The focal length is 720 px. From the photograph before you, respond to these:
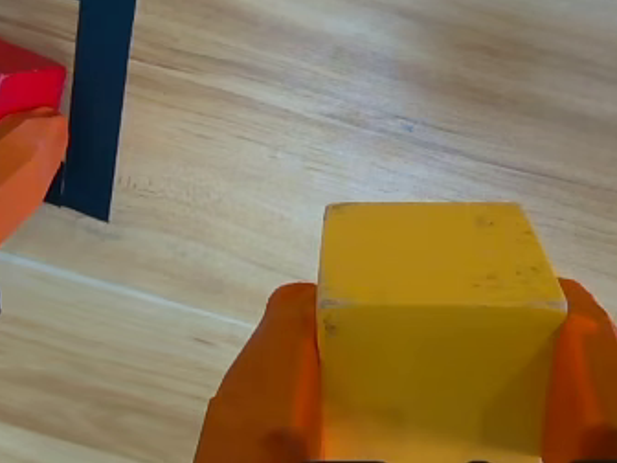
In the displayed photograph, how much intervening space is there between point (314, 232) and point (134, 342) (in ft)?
0.32

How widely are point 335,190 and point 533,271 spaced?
0.16 meters

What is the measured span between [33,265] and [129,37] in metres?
0.11

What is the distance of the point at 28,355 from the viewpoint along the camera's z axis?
337mm

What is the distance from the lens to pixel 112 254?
30.8cm

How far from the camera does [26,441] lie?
35.7 cm

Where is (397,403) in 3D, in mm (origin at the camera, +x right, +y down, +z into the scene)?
(16, 31, 128)

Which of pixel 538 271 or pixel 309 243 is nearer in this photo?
pixel 538 271

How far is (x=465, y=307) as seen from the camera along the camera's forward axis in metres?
0.12

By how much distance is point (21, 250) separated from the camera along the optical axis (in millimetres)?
316

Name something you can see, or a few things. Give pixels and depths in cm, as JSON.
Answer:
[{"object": "yellow cube", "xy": [436, 315], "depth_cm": 11.9}]

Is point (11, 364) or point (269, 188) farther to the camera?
point (11, 364)

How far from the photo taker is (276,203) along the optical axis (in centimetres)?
28.4

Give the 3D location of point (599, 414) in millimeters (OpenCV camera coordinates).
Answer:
(41, 26, 98)

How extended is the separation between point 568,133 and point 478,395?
6.07 inches

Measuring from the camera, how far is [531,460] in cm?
13.2

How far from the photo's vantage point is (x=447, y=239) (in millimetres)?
134

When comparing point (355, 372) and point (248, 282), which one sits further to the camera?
point (248, 282)
